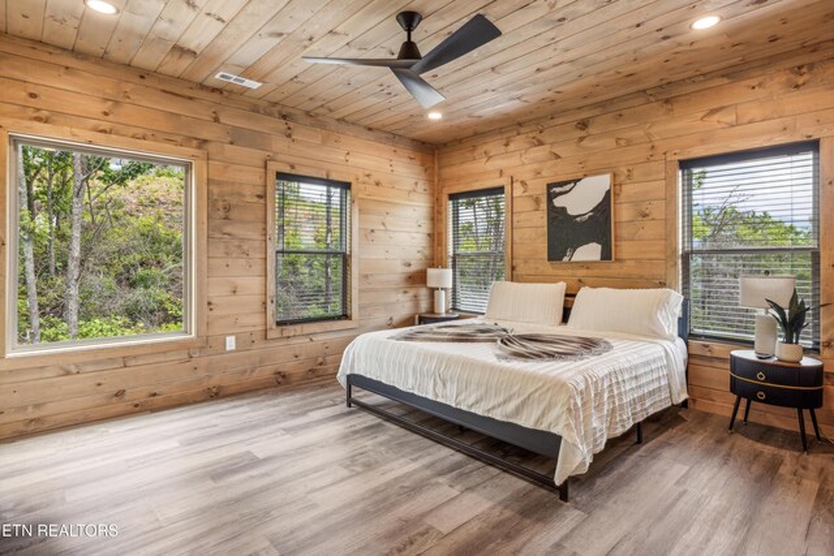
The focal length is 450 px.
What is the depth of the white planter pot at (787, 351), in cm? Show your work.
Opposite edges: (775, 351), (803, 351)
True size ~ 17.6 cm
Apparent size = 803 - 775 = 28 px
Depth = focal length * true size / apparent size = 450 * 17.6 / 28 = 282.9 cm
